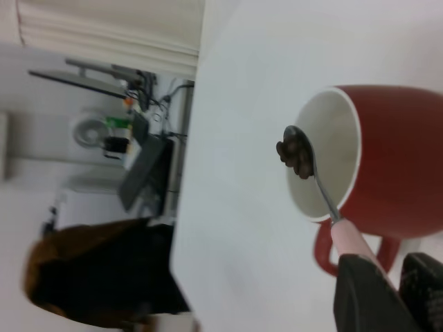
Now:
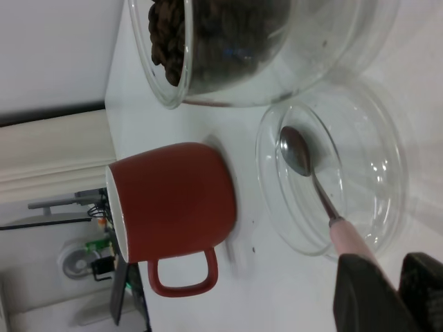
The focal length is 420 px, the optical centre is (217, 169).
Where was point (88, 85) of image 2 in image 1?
out of view
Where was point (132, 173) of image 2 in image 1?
[382, 115]
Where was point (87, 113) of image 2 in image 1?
out of view
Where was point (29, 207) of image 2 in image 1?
[66, 61]
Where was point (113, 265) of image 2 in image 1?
[126, 148]
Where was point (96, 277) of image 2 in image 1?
[106, 152]
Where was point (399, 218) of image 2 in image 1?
out of view
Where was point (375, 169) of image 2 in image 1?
out of view
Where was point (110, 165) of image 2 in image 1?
[344, 89]
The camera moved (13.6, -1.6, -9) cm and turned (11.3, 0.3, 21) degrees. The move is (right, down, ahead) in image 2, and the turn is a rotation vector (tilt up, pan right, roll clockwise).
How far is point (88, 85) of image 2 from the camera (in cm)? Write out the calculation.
Same point in image 1: out of view, so can't triangulate
Depth by eye ~ 83.8 cm
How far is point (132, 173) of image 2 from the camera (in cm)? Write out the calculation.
Same point in image 1: (382, 115)
Lens distortion: small
Corrected for the turn = (382, 115) rotated by (-11.3, -0.3, -21) degrees = (362, 142)
Disparity in x = 362 - 132 = 230 px
Pixels from centre = 362 - 217 = 145 px
Depth = (focal length * move right - pixels from centre * move ahead) / disparity = (420 * 13.6 - 145 * (-9)) / 230 = (5712 - (-1305)) / 230 = 7017 / 230 = 30.5 cm
